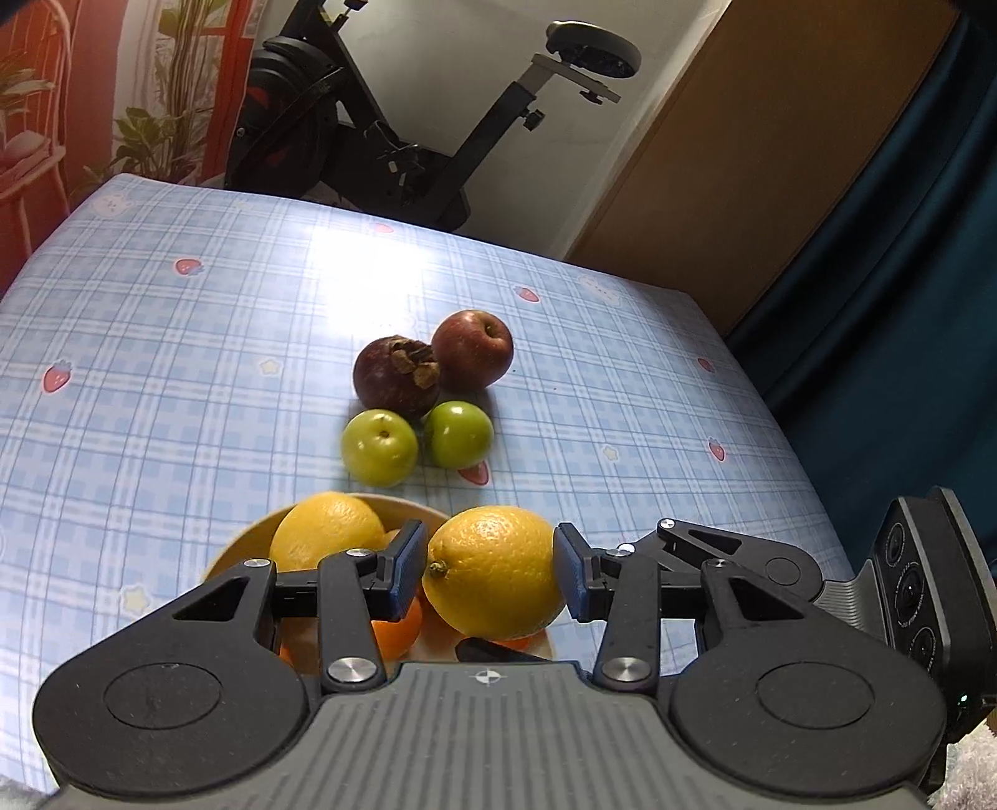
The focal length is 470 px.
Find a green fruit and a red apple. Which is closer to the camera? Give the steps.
Green fruit: pixel (379, 445), depth: about 26.4 cm
Red apple: pixel (472, 344), depth: about 33.1 cm
Depths: 26.4 < 33.1
Closer: green fruit
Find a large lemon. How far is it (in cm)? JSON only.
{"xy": [490, 583], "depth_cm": 14.3}
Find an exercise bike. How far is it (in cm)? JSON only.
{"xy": [292, 141], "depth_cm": 94.8}
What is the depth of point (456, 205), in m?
1.055
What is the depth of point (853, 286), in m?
0.537
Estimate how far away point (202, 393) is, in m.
0.275
